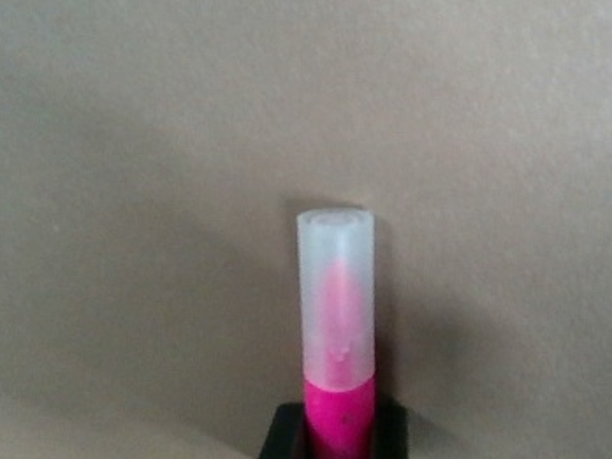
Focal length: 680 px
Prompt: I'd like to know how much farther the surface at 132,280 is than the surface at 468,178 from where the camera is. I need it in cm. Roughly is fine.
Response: ~2 centimeters

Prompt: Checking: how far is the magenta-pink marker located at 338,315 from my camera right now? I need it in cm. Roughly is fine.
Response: ~14 centimeters

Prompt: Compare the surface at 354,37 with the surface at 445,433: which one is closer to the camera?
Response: the surface at 354,37

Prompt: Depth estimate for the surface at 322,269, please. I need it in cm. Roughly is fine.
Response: ~14 centimeters

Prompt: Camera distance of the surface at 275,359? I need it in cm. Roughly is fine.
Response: ~16 centimeters

